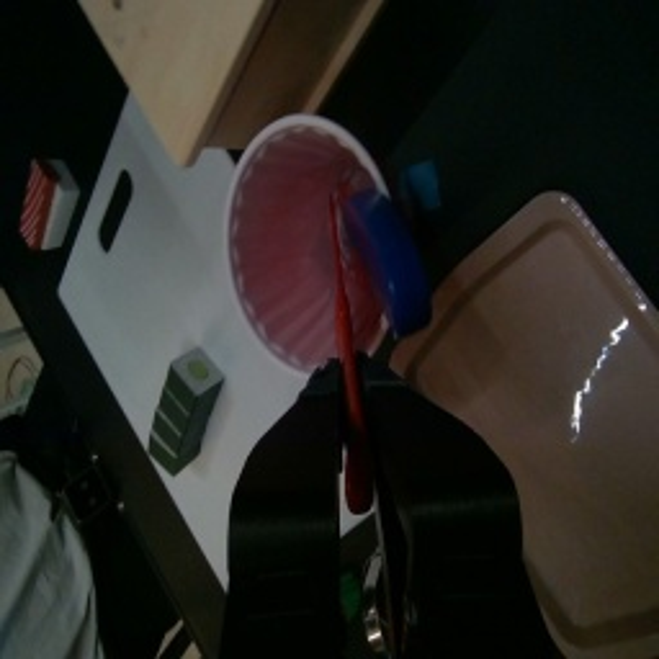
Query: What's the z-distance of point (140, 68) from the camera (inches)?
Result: 9.1 inches or so.
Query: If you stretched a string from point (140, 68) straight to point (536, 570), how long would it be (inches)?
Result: Around 13.5 inches, point to point.
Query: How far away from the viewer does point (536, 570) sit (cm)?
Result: Maybe 26.9 centimeters.
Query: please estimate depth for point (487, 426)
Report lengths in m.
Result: 0.270 meters or so.
